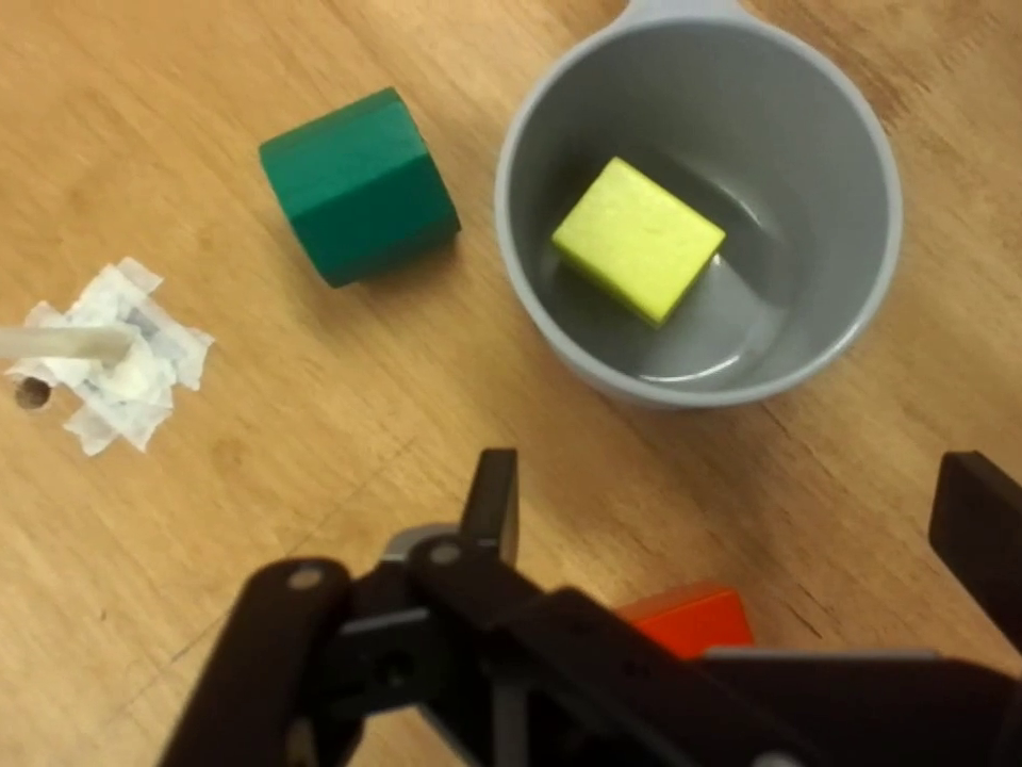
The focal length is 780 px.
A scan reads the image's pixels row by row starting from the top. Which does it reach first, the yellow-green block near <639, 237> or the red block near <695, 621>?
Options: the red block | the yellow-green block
the yellow-green block
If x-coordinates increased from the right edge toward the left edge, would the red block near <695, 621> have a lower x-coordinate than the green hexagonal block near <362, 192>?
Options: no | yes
yes
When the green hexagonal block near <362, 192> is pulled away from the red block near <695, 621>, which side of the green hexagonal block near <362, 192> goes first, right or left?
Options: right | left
left
